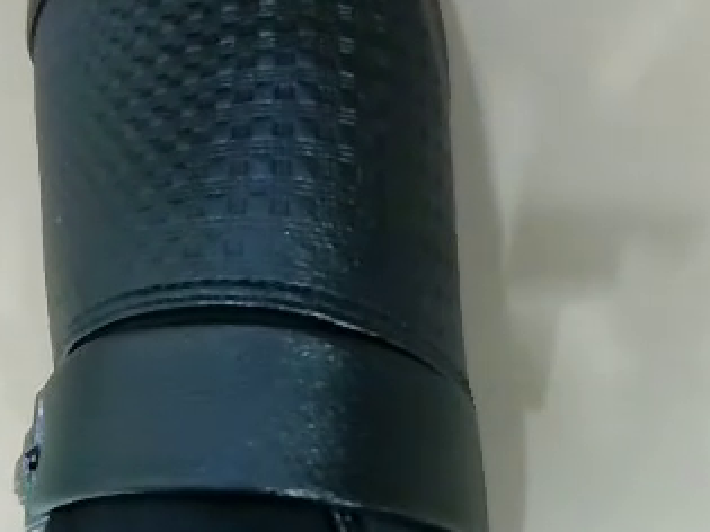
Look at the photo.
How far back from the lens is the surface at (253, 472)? Roughly 9.6 cm.
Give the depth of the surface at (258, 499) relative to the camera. About 9.6 cm.
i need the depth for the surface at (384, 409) The camera is 10.7 cm from the surface at (384, 409).
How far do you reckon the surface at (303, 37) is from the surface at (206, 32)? approx 1.4 cm
